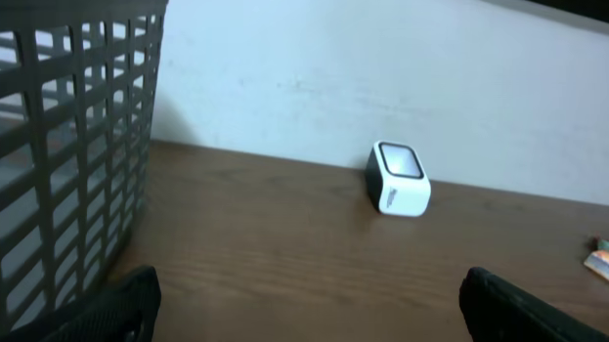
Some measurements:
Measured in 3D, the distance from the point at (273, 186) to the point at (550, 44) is 58.6 cm.
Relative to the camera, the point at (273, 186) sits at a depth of 53.7 cm.
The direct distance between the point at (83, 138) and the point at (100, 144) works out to 2.7 cm.
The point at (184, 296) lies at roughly 31.2 cm from the camera.
